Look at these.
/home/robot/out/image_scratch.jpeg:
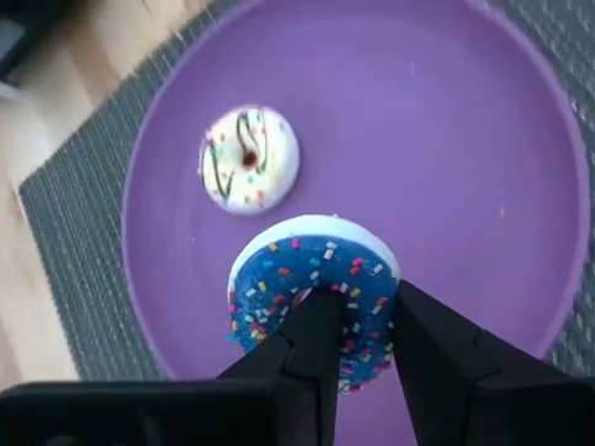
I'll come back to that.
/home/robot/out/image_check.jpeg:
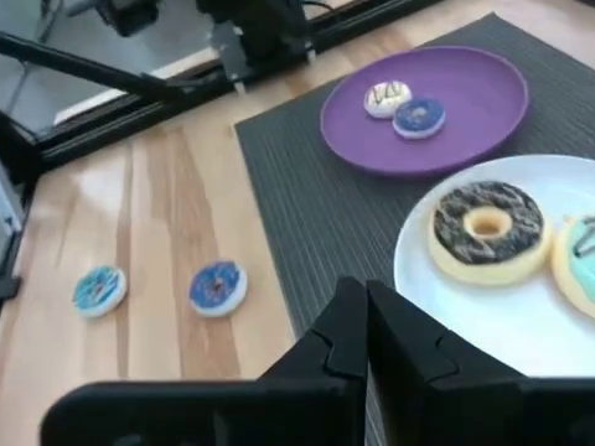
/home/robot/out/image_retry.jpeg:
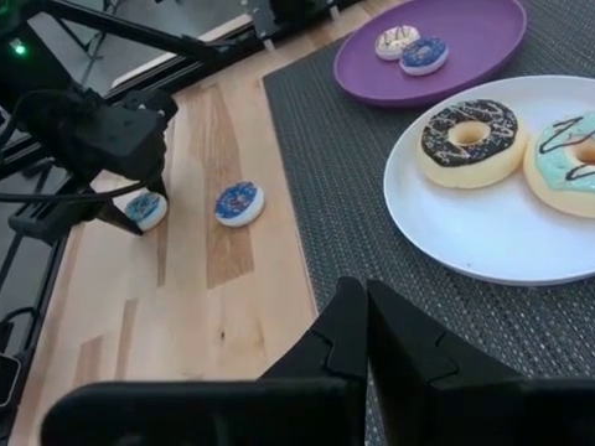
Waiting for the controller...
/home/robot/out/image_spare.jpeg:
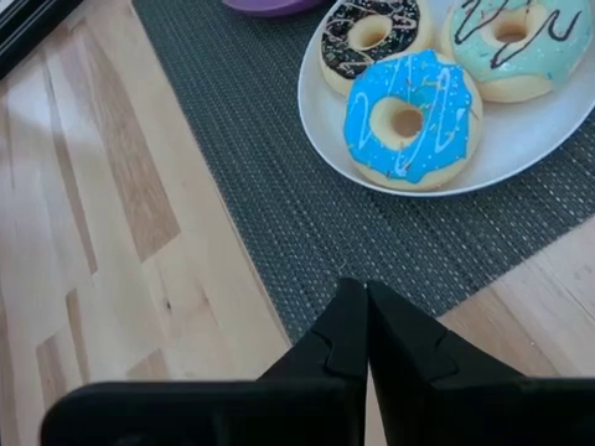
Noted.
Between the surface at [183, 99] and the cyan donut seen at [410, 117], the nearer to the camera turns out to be the cyan donut seen at [410, 117].
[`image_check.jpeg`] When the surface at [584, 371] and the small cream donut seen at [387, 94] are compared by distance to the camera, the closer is the surface at [584, 371].
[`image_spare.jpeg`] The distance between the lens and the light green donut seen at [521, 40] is 22.3 centimetres.
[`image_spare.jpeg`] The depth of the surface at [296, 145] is 30.8 centimetres.
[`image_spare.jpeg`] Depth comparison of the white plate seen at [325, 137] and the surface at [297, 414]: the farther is the white plate seen at [325, 137].
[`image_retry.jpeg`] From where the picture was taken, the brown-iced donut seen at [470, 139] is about 29.7 centimetres away.
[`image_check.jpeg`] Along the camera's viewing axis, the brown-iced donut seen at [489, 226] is 26.9 centimetres out.
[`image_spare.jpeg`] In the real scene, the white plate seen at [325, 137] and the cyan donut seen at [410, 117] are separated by 6.7 centimetres, point to point.
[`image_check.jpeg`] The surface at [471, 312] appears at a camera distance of 26.0 centimetres.
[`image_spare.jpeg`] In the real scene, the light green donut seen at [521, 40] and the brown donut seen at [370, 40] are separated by 9.5 centimetres, point to point.
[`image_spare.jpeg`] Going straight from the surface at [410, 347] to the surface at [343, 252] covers 19.8 centimetres.
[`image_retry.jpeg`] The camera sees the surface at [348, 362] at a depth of 6.2 centimetres.
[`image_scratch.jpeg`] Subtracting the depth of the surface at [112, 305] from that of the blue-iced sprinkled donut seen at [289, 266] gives -14.3 centimetres.
